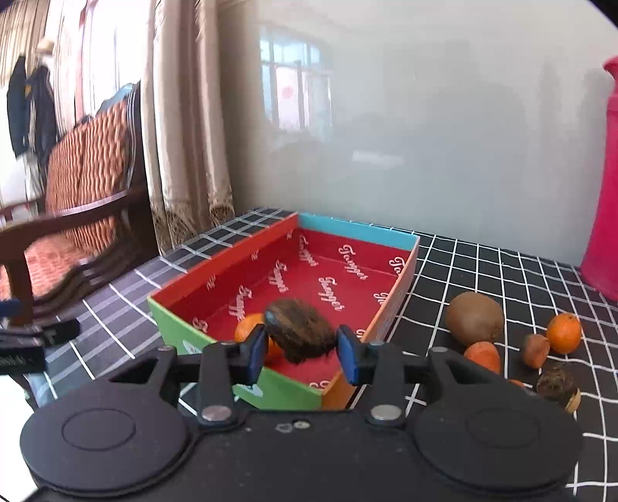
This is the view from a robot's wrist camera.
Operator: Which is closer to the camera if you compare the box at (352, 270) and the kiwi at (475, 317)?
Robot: The kiwi.
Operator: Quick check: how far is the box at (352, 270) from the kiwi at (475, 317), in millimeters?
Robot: 171 millimeters.
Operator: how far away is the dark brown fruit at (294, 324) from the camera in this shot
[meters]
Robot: 0.12 meters.
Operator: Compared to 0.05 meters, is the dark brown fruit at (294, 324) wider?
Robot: No.
